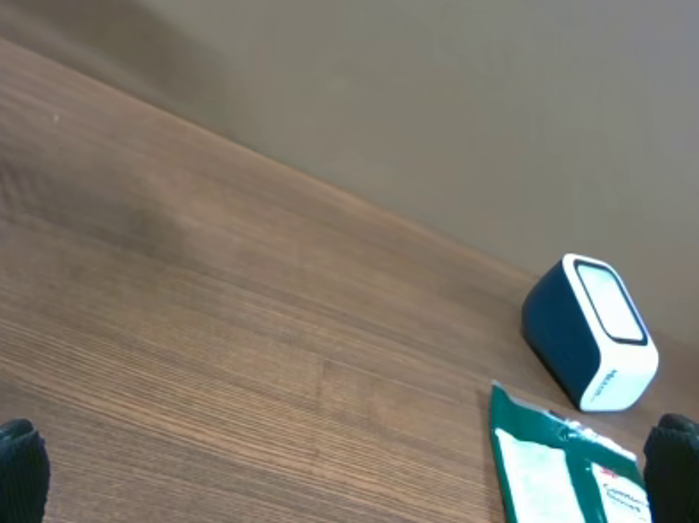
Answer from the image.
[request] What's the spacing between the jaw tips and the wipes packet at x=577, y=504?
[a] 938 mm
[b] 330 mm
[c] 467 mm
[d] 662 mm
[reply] [b] 330 mm
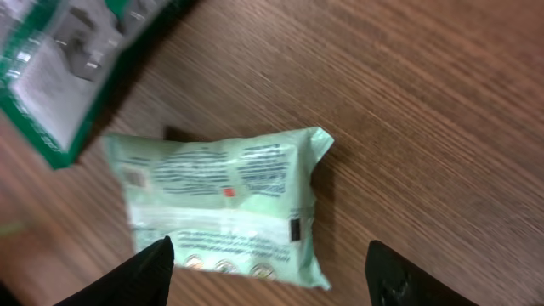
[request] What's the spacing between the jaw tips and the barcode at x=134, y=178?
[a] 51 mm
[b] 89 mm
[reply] [b] 89 mm
